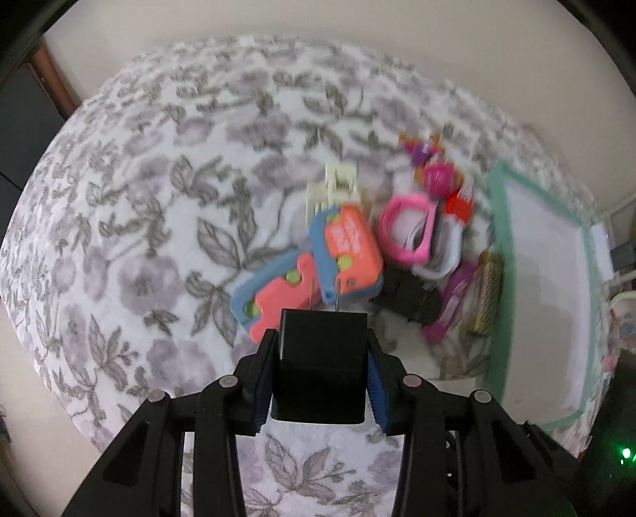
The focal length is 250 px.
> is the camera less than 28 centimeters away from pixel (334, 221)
yes
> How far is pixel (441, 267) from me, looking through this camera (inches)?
Pixel (441, 267) is at a depth of 7.2 inches.
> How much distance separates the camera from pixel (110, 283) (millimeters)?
In this image, the depth of pixel (110, 283) is roughly 181 millimeters.
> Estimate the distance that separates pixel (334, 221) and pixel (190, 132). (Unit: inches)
The actual distance between pixel (334, 221) and pixel (190, 132) is close to 8.4 inches.
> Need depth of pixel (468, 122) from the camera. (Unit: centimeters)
From where the picture was taken, pixel (468, 122) is about 24.7 centimeters away.
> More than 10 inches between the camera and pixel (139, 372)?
no
